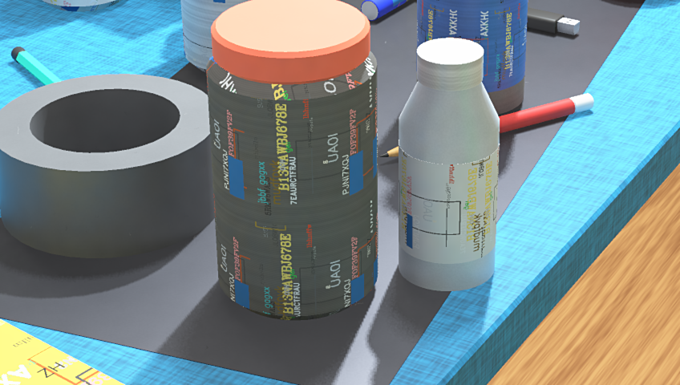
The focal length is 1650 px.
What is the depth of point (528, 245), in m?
0.815
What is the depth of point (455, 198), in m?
0.754
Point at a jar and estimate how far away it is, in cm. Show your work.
Position in the image: (294, 156)
Endpoints: (212, 161), (377, 158)
Size in pixels = sqrt((377 - 212)^2 + (161 - 158)^2) = 165 px
Real size: about 7.4 cm
Distance from the camera = focal length * real size / size in pixels = 1650 * 7.4 / 165 = 74.0 cm
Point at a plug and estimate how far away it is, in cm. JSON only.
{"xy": [551, 22], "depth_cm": 104.8}
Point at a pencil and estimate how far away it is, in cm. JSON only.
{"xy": [33, 66], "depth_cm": 100.1}
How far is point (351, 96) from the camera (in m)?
0.709
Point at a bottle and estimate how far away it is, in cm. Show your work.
Position in the image: (448, 171)
Endpoints: (449, 38), (449, 290)
Size in pixels = 290 - 38 = 252 px
Real size: about 11.8 cm
Distance from the camera = focal length * real size / size in pixels = 1650 * 11.8 / 252 = 77.3 cm
